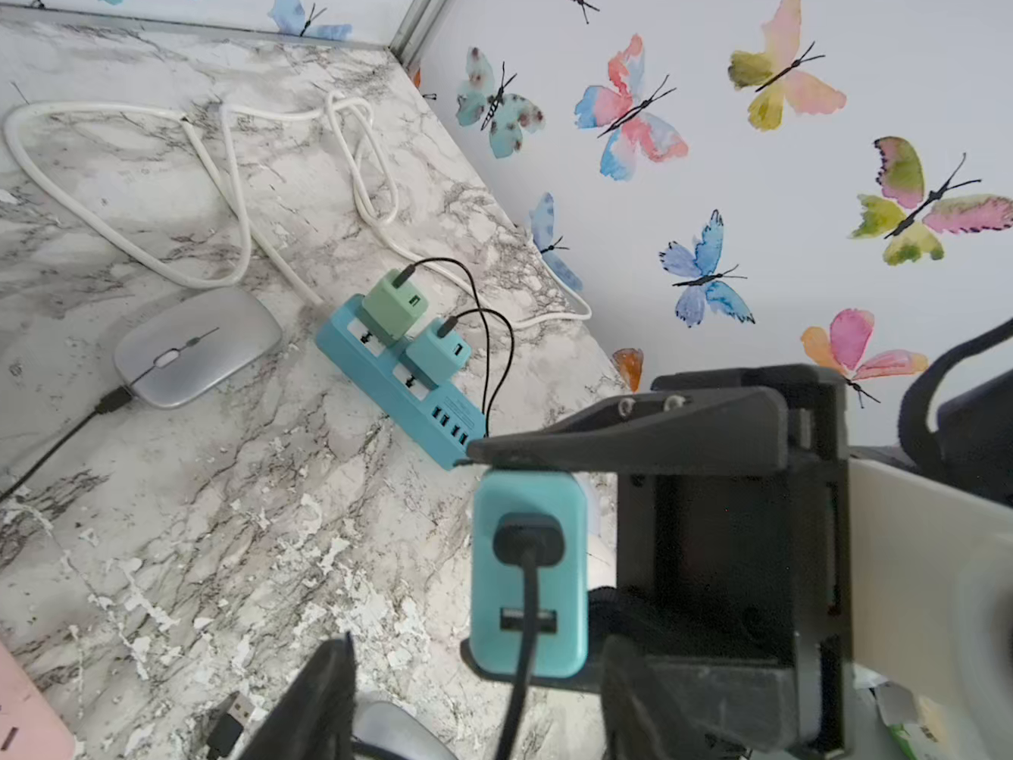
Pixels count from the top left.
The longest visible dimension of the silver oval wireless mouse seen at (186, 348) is 4.1 inches.
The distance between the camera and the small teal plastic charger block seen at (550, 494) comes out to 4.4 inches.
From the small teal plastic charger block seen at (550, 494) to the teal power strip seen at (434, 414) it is 12.7 inches.
